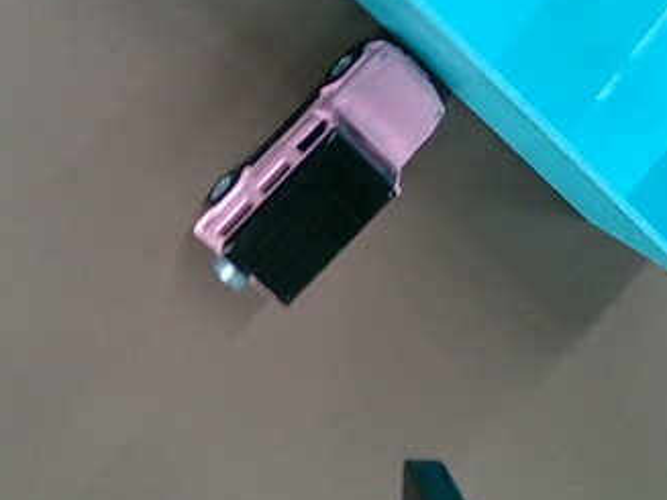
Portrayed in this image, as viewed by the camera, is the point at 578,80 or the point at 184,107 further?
the point at 578,80

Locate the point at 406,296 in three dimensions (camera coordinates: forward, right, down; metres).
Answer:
(0.425, 0.037, 0.024)

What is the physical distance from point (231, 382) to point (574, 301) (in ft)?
0.634

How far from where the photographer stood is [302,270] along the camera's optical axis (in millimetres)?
351

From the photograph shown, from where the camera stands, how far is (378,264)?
415mm

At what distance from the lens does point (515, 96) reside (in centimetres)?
29.9

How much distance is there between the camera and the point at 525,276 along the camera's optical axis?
0.442 meters

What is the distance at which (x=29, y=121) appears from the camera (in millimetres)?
340

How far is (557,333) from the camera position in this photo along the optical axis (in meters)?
0.460

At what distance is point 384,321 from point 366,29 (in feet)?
0.495

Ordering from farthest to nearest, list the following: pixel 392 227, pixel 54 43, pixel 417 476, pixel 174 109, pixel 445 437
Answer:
pixel 445 437 → pixel 392 227 → pixel 174 109 → pixel 54 43 → pixel 417 476

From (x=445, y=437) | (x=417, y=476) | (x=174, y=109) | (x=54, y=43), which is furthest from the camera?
(x=445, y=437)

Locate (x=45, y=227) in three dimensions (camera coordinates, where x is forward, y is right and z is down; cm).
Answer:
(35.7, -13.5, -1.0)

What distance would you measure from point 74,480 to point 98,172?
0.162 m

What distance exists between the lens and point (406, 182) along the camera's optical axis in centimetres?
40.6

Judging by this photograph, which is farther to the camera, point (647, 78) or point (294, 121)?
point (647, 78)

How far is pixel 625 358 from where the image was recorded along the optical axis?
0.478m

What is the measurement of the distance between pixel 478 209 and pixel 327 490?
0.570 ft

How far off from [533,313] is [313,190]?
0.557 feet

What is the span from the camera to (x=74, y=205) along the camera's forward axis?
1.174 ft

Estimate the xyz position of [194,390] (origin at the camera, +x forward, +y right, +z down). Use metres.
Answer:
(0.405, -0.072, 0.072)

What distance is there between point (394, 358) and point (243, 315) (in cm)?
8.7

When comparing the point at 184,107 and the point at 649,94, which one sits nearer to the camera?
the point at 184,107
